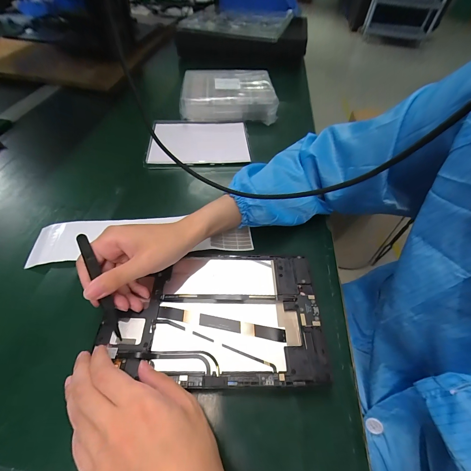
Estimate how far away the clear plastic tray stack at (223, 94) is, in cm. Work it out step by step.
Edges: (180, 93), (278, 98)
True size: about 23.7 cm
Size in pixels = sqrt((278 - 180)^2 + (98 - 93)^2) = 98 px
Focal length: about 250 px
Distance from the camera = focal length * true size / size in pixels = 250 * 23.7 / 98 = 60.5 cm
